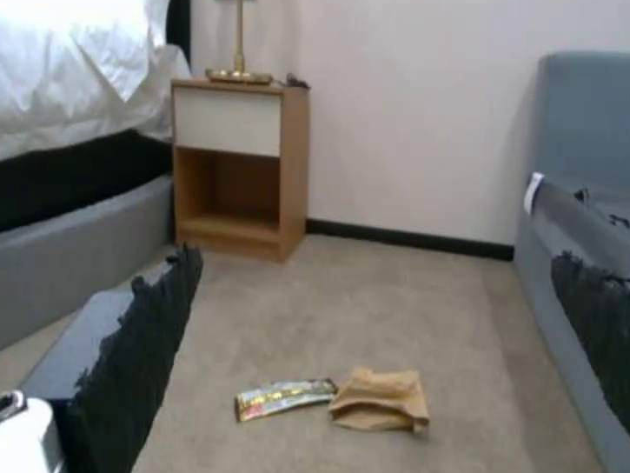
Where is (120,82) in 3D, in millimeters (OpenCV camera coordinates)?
(-509, -303, 1157)

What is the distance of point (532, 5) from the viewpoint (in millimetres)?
1413

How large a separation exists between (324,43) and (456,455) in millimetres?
1240

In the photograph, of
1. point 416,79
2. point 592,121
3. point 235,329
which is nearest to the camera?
point 235,329

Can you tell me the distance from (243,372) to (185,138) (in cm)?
75.3

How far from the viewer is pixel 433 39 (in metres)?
1.513

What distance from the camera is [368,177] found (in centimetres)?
164.5

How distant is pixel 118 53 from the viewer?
3.775 ft

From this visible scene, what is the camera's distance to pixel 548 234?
3.360 feet

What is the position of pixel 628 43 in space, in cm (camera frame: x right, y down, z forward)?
(104.1, -48.2, 135.2)

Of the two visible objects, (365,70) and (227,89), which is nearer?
(227,89)

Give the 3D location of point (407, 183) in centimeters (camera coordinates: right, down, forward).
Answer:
(35.6, -15.3, 161.2)

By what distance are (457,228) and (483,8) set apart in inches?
23.13

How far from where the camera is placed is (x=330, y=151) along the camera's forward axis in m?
1.669

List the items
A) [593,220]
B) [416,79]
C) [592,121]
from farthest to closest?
[416,79], [592,121], [593,220]

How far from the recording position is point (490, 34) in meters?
1.461

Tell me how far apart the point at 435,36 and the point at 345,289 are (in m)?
0.775

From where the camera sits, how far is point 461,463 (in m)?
0.707

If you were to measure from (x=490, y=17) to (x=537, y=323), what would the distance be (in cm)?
81.2

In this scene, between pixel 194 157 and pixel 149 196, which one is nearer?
pixel 149 196

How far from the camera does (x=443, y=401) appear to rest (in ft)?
2.778
